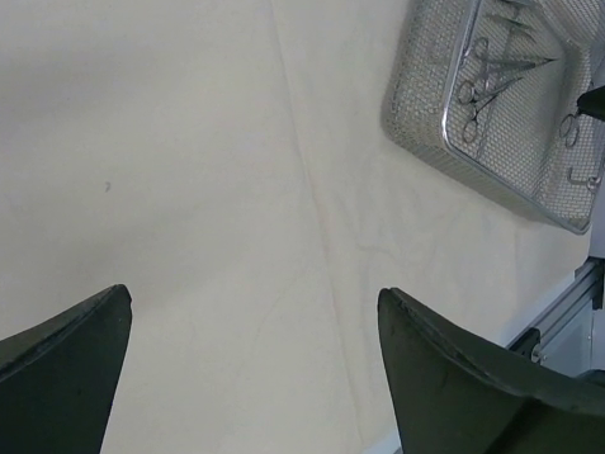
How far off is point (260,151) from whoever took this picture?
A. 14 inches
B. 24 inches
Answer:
A.
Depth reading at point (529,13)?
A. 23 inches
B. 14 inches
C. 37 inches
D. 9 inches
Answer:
A.
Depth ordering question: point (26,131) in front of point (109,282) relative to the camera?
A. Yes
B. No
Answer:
A.
